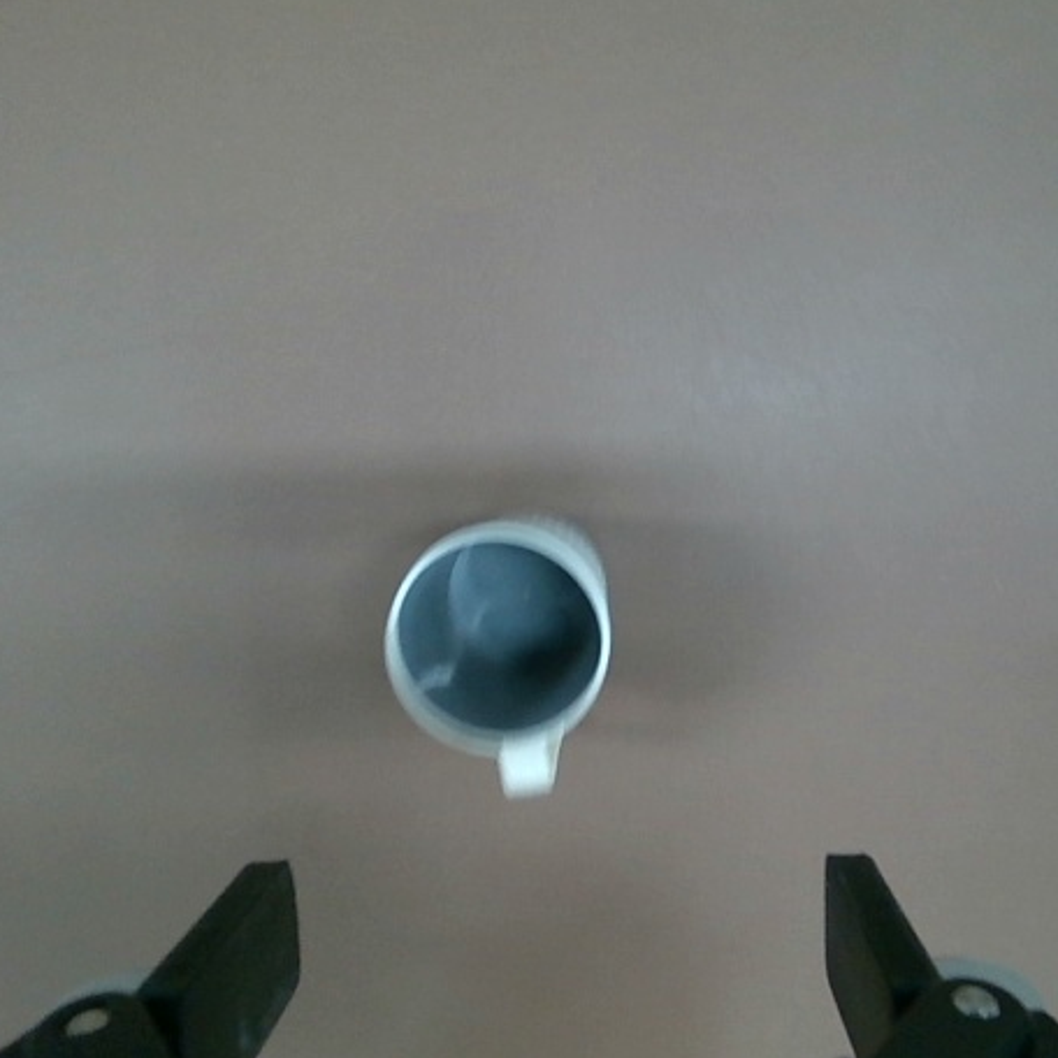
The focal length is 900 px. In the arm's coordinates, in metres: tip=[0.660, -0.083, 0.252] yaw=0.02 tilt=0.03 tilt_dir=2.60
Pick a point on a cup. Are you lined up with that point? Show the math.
Cup: at (499, 618)
Going straight down, the gripper lands at: (606, 617)
Error right in the image ≈ -0.049 m
Error up in the image ≈ 0.001 m
Image right, in the arm's axes = (cos(yaw), sin(yaw)) = (cos(0.02), sin(0.02)) = (1.000, 0.020)
Image up, in the arm's axes = (-sin(yaw), cos(yaw)) = (-0.020, 1.000)
Move = error right × image right + error up × image up = -0.049 × (1.000, 0.020) + 0.001 × (-0.020, 1.000) = (-0.049, 0.000) m
Goal = tip + move = (0.660, -0.083) + (-0.049, 0.000) = (0.611, -0.083) m
Length of the move = √((-0.049)² + 0.000²) = 0.049 m
Lined up (within 0.02 m)? 0.049 ≥ 0.02, so no
